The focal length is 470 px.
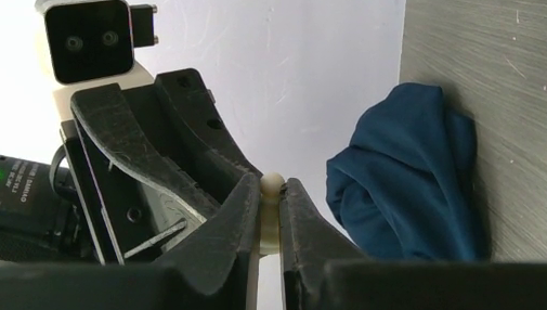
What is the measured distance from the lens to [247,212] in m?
0.105

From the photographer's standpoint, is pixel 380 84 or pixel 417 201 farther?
pixel 380 84

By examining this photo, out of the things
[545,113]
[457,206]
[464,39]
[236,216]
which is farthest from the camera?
[464,39]

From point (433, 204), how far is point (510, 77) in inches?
5.45

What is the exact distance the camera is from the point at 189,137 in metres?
0.211

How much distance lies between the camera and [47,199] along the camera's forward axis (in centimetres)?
27.4

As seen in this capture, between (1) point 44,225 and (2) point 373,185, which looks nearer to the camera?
(1) point 44,225

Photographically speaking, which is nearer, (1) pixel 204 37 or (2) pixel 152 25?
(2) pixel 152 25

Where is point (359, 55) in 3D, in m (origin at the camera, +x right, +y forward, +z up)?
(0.128, 0.693, 0.149)

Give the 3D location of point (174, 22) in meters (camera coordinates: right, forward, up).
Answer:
(-0.138, 0.646, 0.186)

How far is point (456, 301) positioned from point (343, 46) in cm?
68.1

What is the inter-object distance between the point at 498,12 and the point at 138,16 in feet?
1.015

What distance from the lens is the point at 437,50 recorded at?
0.516 metres

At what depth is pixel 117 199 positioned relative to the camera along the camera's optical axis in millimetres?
207

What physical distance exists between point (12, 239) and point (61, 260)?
0.030 meters

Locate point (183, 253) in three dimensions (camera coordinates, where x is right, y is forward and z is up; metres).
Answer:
(-0.016, 0.084, -0.017)

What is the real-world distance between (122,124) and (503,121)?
331 millimetres

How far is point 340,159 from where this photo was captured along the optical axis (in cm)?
54.7

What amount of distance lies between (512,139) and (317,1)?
360 millimetres

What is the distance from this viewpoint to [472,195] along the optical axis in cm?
45.6

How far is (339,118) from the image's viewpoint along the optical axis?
0.733m

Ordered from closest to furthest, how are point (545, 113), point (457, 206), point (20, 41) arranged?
point (545, 113) < point (457, 206) < point (20, 41)

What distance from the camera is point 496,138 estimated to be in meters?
0.411
